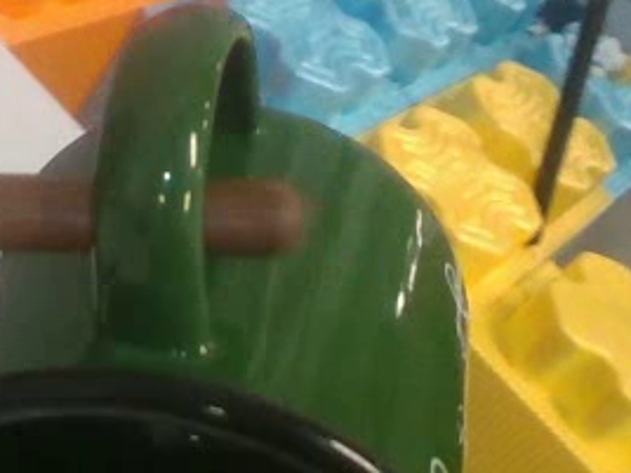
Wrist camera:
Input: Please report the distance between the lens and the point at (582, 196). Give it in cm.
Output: ~109.8 centimetres.
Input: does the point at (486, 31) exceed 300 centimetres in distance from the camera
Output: No.
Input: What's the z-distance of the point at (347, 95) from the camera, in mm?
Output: ~963 millimetres.
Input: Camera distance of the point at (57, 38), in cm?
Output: ~88.2 centimetres.
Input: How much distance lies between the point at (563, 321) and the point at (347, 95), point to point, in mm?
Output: ~208 millimetres.
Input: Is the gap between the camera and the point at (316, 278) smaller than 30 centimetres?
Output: Yes.
